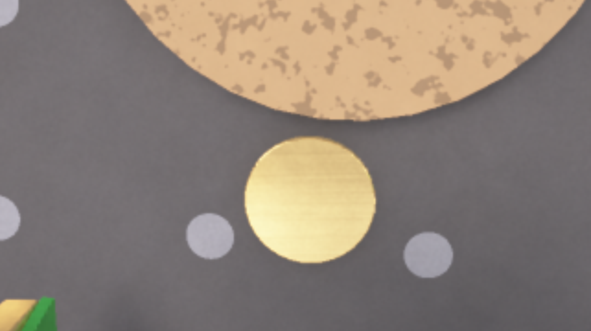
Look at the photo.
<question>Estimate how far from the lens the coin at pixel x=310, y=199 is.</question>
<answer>141 mm</answer>
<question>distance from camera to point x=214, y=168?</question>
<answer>143 mm</answer>
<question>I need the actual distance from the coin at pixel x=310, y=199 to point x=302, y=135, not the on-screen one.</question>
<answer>11 mm</answer>
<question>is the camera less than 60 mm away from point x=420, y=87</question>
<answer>no</answer>
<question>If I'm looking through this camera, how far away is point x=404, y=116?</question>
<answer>137 mm</answer>
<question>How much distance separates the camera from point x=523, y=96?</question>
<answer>134 mm</answer>
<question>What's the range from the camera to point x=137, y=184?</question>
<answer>145 mm</answer>
